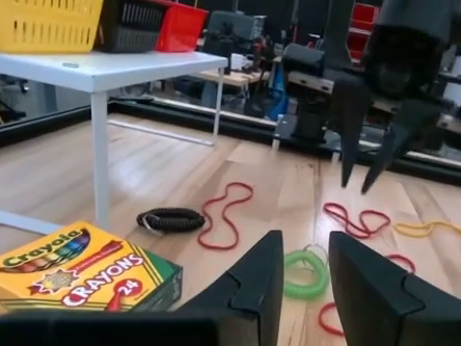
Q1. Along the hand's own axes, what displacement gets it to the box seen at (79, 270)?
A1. Left: 13.3 centimeters; down: 6.2 centimeters; forward: 8.1 centimeters

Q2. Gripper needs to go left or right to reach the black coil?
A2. Left

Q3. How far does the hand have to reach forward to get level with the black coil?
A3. 18.3 centimeters

